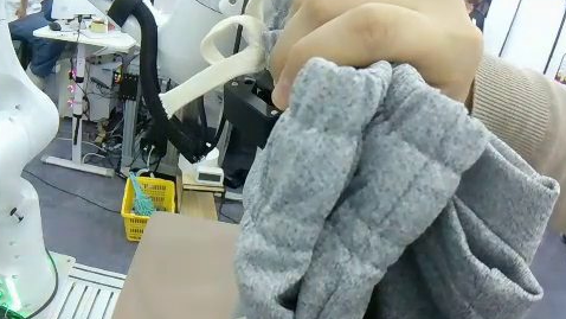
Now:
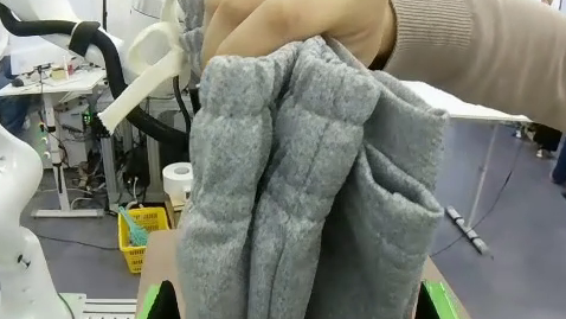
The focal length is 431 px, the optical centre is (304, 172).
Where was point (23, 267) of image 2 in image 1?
[14, 220]
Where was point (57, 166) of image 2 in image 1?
[77, 117]
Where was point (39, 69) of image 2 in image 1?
[80, 18]
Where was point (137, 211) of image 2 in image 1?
[147, 180]
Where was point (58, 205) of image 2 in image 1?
[70, 156]
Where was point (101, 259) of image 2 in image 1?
[100, 219]
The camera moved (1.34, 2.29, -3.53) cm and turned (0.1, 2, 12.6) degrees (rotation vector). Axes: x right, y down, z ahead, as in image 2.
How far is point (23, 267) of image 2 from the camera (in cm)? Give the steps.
In image 1: (14, 220)
Lens distortion: too large to triangulate
Estimated depth ~ 62.6 cm
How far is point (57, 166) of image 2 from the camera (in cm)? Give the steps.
In image 1: (77, 117)
Lens distortion: too large to triangulate
Estimated depth ~ 218.5 cm
